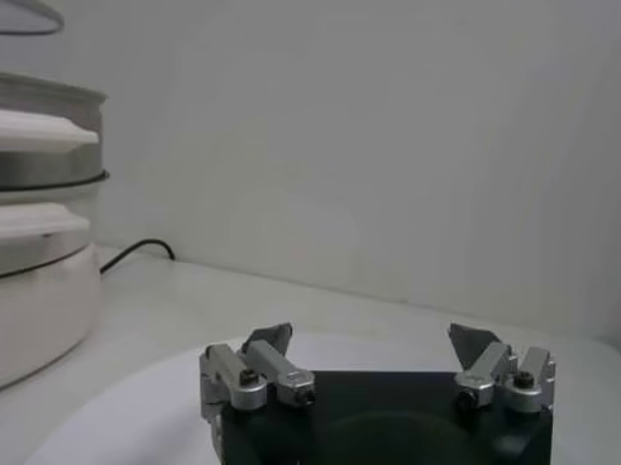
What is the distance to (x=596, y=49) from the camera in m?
0.428

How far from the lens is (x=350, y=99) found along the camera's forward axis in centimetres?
52.7

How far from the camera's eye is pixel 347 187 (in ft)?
1.797

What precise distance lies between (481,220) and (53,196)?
1.427ft

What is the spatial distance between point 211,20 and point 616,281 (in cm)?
61.8

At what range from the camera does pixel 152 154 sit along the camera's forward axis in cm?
63.4

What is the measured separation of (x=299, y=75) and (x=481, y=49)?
22.6 cm

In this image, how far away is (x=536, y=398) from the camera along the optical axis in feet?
0.458

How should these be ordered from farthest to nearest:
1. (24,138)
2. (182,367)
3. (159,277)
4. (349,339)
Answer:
(159,277)
(349,339)
(182,367)
(24,138)

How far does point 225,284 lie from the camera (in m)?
0.563

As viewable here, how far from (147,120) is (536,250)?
1.851 feet

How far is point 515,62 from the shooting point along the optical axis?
456 millimetres

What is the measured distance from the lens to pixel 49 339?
342mm

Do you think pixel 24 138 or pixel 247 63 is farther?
pixel 247 63

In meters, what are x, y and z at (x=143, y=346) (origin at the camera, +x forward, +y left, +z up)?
(0.394, 0.150, -0.104)

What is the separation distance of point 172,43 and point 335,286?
407 mm

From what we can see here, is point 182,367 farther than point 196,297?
No

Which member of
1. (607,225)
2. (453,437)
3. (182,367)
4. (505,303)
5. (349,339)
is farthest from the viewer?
(505,303)

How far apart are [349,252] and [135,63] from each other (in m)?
0.410

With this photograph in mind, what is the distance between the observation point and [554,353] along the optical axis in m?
0.447

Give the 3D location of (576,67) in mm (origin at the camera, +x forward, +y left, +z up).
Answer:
(438, -295, 184)

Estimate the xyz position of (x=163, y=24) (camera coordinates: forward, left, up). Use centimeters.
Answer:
(60.6, 20.2, 28.9)

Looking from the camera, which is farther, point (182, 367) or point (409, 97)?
point (409, 97)
